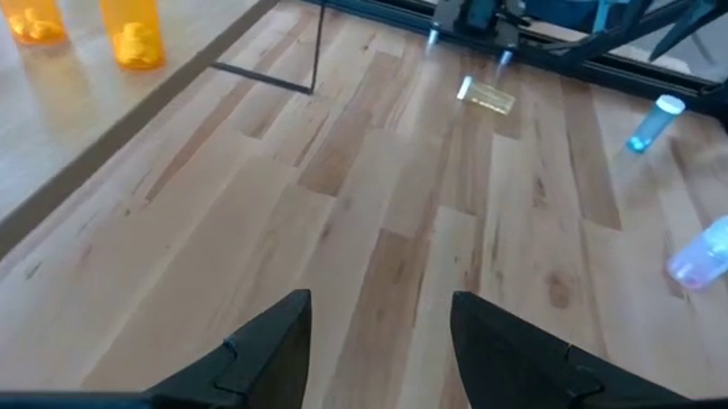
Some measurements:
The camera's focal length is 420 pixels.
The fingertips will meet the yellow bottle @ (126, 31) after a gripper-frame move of 111 mm left, 78 mm up and 110 mm forward.
